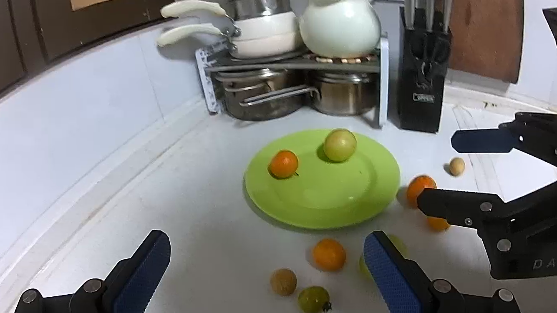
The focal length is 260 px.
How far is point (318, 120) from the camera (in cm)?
52.0
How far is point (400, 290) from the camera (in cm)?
7.2
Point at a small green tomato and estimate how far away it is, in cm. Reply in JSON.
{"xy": [314, 300], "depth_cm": 20.0}
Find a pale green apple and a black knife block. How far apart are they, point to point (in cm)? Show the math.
Pale green apple: at (340, 145), depth ≈ 36.3 cm
Black knife block: at (422, 88), depth ≈ 38.9 cm
Difference across the image ≈ 20.6 cm
Depth difference = 38.9 - 36.3 = 2.6 cm
Distance = √(difference across the image² + depth difference²) = √(20.6² + 2.6²) = 20.8 cm
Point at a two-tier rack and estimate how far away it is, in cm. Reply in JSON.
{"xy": [295, 67], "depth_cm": 44.9}
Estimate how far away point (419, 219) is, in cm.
27.3
